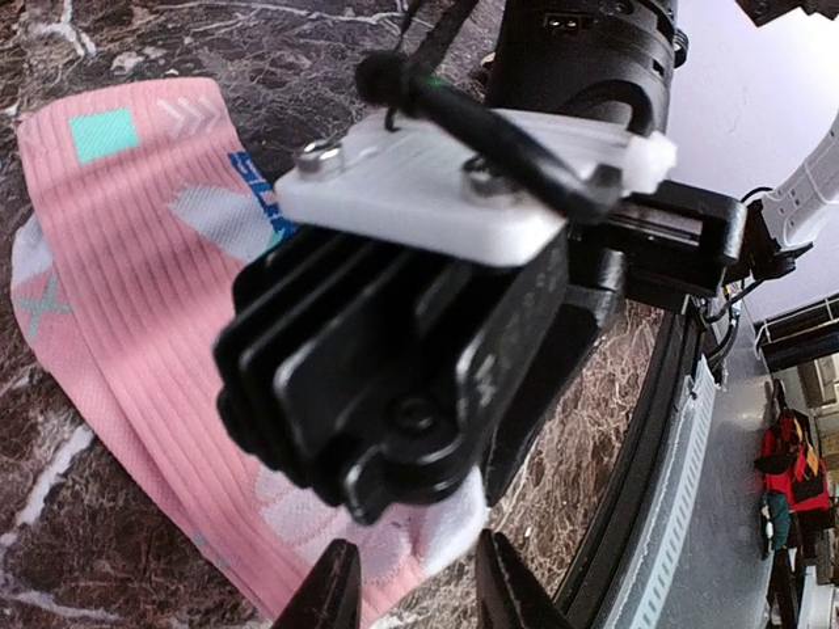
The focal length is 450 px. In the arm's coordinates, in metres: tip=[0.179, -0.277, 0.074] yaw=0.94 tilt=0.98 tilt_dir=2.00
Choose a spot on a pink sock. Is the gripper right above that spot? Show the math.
Pink sock: pixel (155, 209)
Where the gripper would land: (320, 534)
Error right in the image ≈ -0.067 m
Error up in the image ≈ 0.103 m
Image right, in the arm's axes = (cos(yaw), sin(yaw)) = (cos(0.94), sin(0.94)) = (0.590, 0.808)
Image up, in the arm's axes = (-sin(yaw), cos(yaw)) = (-0.808, 0.590)
Move = error right * image right + error up * image up = -0.067 * (0.590, 0.808) + 0.103 * (-0.808, 0.590) = (-0.123, 0.007) m
Goal = tip + move = (0.179, -0.277) + (-0.123, 0.007) = (0.056, -0.270) m
Length of the move = sqrt((-0.123)^2 + 0.007^2) = 0.123 m
Lined up (within 0.02 m)? 0.123 >= 0.02, so no
